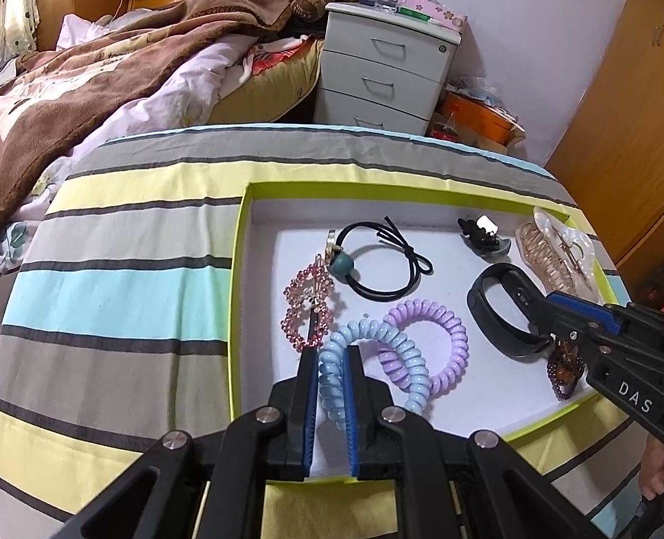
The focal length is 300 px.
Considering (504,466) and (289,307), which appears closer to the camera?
(504,466)

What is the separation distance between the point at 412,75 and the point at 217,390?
0.932 metres

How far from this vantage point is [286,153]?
0.771ft

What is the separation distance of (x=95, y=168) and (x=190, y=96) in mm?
306

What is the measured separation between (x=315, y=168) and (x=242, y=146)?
0.067 meters

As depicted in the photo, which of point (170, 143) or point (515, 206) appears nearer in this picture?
point (515, 206)

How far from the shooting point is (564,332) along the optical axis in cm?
13.1

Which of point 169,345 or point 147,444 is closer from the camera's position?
point 147,444

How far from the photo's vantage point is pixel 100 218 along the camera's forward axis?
0.171 metres

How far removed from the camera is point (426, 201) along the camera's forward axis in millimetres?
191

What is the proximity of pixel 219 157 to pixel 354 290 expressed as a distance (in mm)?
155

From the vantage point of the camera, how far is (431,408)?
134 millimetres

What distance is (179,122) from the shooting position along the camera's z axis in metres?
0.413

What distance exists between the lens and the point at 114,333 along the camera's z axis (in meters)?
0.129

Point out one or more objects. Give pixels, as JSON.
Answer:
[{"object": "blue coil hair tie", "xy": [372, 362]}, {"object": "purple coil hair tie", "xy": [436, 332]}, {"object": "white tray", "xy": [253, 214]}]

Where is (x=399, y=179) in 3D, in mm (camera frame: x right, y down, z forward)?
(56, -75, 240)

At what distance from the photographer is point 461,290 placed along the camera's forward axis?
0.180 metres

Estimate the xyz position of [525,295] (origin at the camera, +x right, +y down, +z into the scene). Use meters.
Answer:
(0.129, 0.016, 0.171)
